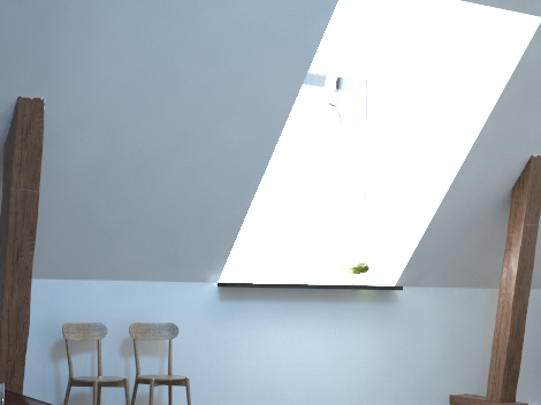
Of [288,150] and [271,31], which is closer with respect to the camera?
[271,31]

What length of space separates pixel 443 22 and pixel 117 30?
2235 mm

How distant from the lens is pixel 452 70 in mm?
6947

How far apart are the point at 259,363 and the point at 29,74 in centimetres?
259

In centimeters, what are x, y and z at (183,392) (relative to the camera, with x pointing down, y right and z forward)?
(121, -55, 641)

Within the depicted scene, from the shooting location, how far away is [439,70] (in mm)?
7070

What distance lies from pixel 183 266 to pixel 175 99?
4.11 feet

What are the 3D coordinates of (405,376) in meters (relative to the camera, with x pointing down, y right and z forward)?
(1.26, 0.98, 7.34)

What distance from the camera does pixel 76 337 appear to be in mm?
5945

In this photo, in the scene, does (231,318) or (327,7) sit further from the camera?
(231,318)

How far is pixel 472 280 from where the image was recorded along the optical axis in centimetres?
766

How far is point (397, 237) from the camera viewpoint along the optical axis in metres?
7.34

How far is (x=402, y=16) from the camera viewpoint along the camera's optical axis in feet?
20.7

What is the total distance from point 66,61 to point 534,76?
9.99 feet

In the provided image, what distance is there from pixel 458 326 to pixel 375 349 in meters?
0.78

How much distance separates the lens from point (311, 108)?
1301 centimetres

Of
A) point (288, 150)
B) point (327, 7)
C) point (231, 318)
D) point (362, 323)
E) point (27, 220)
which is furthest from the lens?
point (288, 150)

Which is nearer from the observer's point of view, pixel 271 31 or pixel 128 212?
pixel 271 31

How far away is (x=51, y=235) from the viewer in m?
5.81

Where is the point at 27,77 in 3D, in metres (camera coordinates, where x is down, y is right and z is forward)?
(-0.62, -1.22, 5.13)

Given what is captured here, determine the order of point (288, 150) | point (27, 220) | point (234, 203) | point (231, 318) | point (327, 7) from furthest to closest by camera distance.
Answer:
point (288, 150) → point (231, 318) → point (234, 203) → point (327, 7) → point (27, 220)

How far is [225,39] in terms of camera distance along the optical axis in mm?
5462

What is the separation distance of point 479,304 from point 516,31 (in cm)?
224
